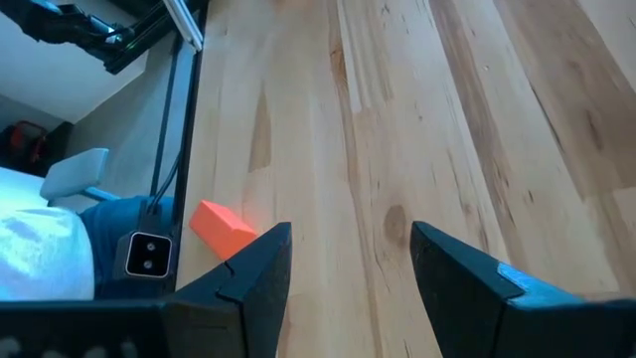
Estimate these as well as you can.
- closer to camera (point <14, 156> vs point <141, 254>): point <141, 254>
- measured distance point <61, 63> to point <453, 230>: 3.48 m
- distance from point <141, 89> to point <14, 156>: 1.47 m
